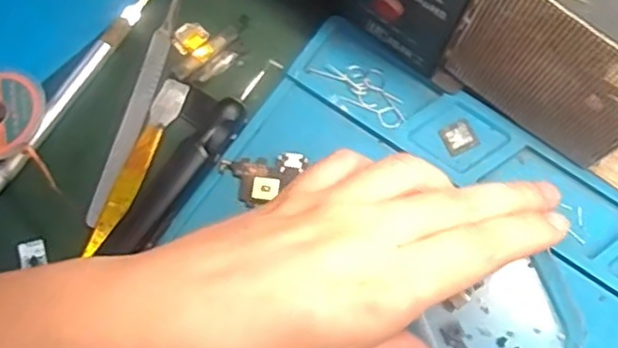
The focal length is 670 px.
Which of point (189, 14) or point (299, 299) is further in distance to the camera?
point (189, 14)

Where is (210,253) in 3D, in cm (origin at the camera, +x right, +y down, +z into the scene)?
(-3.2, 2.6, 21.8)

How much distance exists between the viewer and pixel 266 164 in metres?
0.30

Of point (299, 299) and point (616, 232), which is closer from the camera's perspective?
point (299, 299)

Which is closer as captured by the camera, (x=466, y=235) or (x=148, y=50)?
(x=466, y=235)

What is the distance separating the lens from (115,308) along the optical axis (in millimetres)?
198

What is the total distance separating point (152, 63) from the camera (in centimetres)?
31.7

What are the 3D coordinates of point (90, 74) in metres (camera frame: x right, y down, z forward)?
(-0.101, -0.046, 0.312)

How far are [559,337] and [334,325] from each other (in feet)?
0.42

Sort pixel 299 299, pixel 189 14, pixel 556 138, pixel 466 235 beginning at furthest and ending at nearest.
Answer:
pixel 189 14
pixel 556 138
pixel 466 235
pixel 299 299

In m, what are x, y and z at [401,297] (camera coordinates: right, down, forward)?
(0.029, 0.040, 0.214)

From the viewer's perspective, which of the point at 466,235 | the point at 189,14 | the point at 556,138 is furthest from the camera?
the point at 189,14

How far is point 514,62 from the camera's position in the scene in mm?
273

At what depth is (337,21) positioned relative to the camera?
317 mm

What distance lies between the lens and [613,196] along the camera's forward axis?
0.982 ft

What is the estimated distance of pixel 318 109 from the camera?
312mm

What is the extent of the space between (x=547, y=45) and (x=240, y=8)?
0.15 meters

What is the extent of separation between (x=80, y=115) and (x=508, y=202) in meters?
0.19

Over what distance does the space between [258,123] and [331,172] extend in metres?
0.07

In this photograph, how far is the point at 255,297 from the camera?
0.666 feet

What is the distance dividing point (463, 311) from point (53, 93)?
0.21 metres

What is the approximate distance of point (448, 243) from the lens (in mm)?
228

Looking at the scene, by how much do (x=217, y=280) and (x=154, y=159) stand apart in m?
0.11
